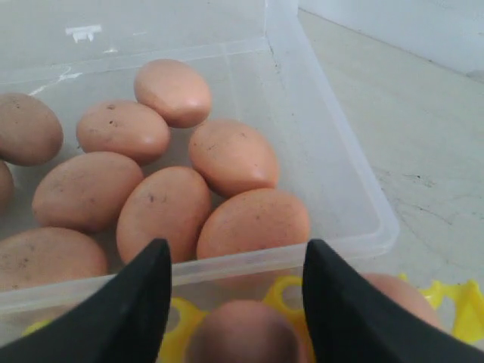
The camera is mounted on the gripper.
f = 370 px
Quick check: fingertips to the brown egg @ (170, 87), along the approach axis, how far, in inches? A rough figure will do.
5 in
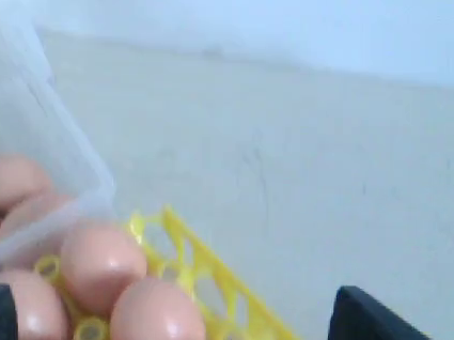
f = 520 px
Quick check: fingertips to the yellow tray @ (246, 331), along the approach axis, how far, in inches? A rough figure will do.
5 in
